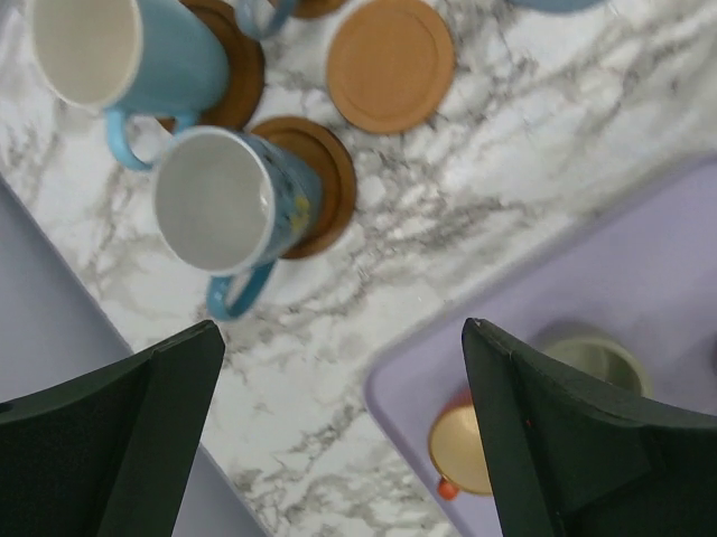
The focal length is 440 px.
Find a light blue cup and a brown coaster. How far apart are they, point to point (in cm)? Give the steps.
Light blue cup: pixel (238, 200), depth ≈ 32.5 cm
Brown coaster: pixel (392, 55), depth ≈ 29.8 cm
Difference across the image ≈ 14.7 cm
Depth difference = 32.5 - 29.8 = 2.7 cm
Distance = √(difference across the image² + depth difference²) = √(14.7² + 2.7²) = 14.9 cm
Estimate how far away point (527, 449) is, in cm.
9.4
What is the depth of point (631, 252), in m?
0.280
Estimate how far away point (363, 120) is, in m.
0.313
